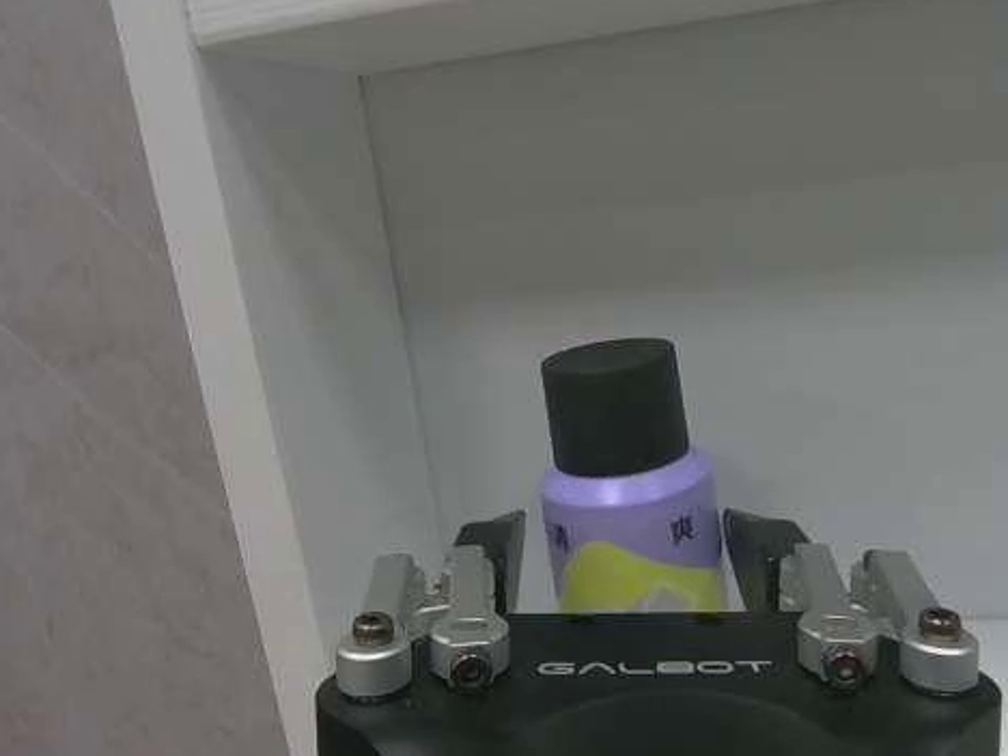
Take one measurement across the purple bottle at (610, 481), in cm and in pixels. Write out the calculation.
True span: about 4.2 cm
Opposite edges: (542, 489), (711, 470)
Apparent span = sqrt((711 - 542)^2 + (489 - 470)^2) = 170 px
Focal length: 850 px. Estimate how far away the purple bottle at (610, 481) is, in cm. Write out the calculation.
Distance from the camera = focal length * true span / apparent span = 850 * 4.2 / 170 = 21.0 cm
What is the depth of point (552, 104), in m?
0.27
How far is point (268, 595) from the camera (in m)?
0.21
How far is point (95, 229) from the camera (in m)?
0.32
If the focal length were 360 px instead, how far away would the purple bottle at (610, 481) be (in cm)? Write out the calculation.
Distance from the camera = focal length * true span / apparent span = 360 * 4.2 / 170 = 8.9 cm
